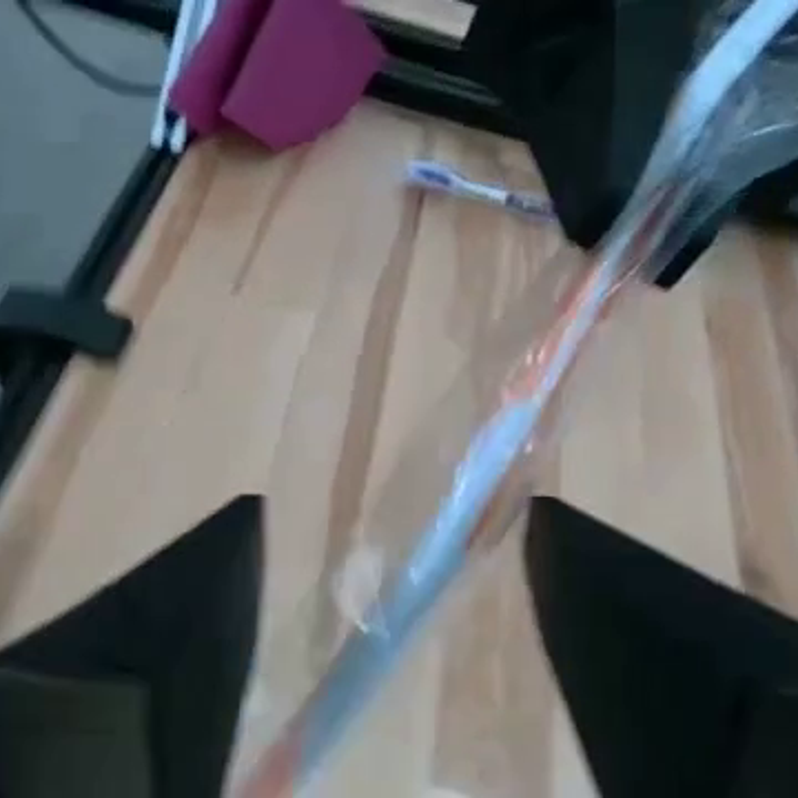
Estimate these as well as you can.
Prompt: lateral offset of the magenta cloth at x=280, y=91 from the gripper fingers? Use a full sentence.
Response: Measured left/right from the fingertips, the magenta cloth at x=280, y=91 sits 3.9 centimeters left.

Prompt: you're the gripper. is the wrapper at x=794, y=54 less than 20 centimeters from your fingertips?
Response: yep

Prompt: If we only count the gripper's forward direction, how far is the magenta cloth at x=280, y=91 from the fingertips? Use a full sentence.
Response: Projected onto the approach axis, the distance from the fingertips to the magenta cloth at x=280, y=91 comes to 35.1 centimeters.

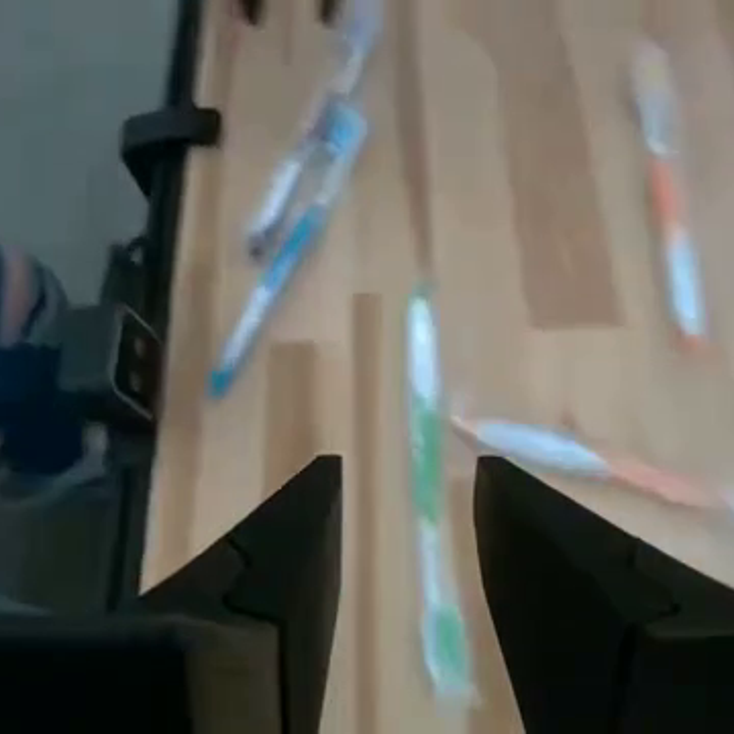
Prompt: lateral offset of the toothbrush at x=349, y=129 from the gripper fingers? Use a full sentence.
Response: Measured left/right from the fingertips, the toothbrush at x=349, y=129 sits 1.0 centimeters left.

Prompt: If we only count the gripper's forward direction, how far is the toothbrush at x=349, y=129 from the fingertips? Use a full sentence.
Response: Projected onto the approach axis, the distance from the fingertips to the toothbrush at x=349, y=129 comes to 31.8 centimeters.

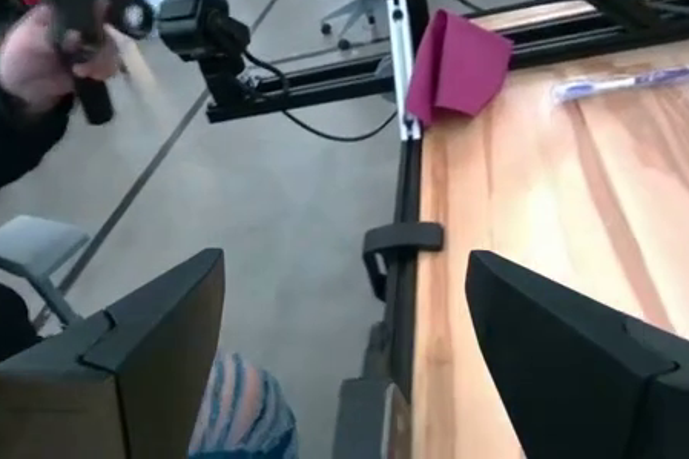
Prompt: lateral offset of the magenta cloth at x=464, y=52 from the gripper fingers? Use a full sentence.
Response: Measured left/right from the fingertips, the magenta cloth at x=464, y=52 sits 14.7 centimeters right.

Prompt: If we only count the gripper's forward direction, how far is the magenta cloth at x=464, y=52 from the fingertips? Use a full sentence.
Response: Projected onto the approach axis, the distance from the fingertips to the magenta cloth at x=464, y=52 comes to 39.9 centimeters.

